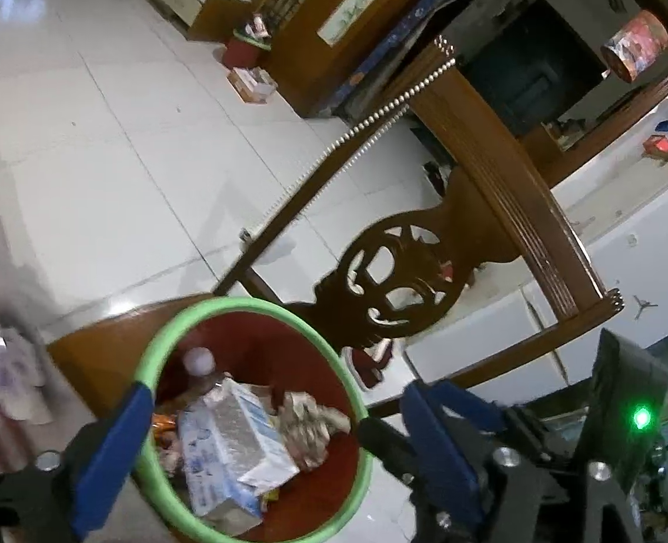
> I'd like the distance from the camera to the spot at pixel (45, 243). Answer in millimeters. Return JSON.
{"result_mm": 793}
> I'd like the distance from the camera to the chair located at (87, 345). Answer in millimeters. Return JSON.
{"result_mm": 413}
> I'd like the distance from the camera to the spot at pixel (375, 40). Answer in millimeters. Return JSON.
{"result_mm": 1811}
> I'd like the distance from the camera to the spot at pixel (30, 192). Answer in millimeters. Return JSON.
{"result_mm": 814}
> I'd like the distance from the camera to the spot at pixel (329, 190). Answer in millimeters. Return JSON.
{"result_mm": 1845}
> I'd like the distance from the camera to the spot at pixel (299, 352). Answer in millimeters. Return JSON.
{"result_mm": 402}
